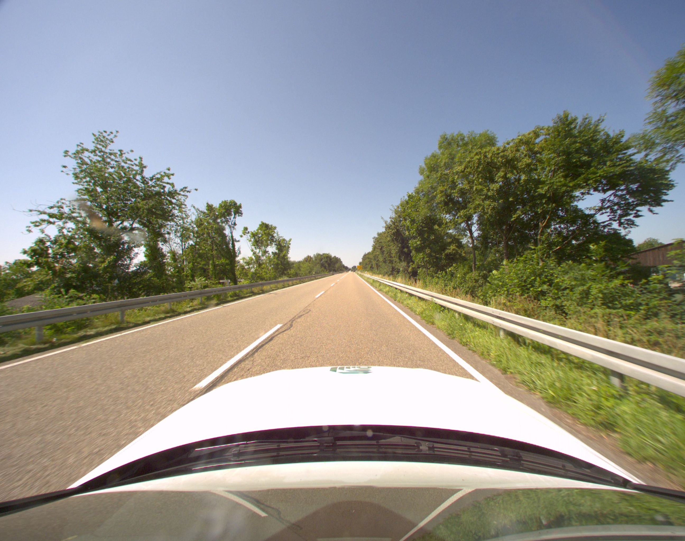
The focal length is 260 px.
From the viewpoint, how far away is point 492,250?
611 inches

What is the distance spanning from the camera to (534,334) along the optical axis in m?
3.73

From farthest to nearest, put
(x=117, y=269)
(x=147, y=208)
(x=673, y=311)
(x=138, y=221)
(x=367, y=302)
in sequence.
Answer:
(x=138, y=221) > (x=147, y=208) > (x=117, y=269) > (x=367, y=302) > (x=673, y=311)

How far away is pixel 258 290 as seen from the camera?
760 inches

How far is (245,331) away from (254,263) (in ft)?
150

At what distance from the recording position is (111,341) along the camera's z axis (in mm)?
5843

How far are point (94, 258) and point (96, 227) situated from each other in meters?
1.72

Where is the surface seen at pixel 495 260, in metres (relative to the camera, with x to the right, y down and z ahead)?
(10.57, -0.60, 18.26)

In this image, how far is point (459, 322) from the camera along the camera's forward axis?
5.50 m

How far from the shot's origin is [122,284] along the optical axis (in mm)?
14360

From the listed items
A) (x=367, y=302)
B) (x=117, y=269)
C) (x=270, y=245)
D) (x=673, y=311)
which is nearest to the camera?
(x=673, y=311)

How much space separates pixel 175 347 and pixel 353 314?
5.17 metres

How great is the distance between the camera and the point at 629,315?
5.81 metres

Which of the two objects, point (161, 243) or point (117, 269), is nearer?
point (117, 269)

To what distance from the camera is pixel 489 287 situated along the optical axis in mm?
10314

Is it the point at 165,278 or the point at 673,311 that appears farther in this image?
the point at 165,278

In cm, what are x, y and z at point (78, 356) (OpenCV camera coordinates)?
(-500, 161, 477)

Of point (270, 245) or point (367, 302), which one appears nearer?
point (367, 302)

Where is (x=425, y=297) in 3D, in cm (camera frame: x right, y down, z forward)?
(281, 101, 920)

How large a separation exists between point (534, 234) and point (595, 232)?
2309 millimetres

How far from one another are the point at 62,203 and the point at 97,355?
545 inches

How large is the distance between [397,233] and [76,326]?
27.3 metres

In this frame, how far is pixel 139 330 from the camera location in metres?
7.00
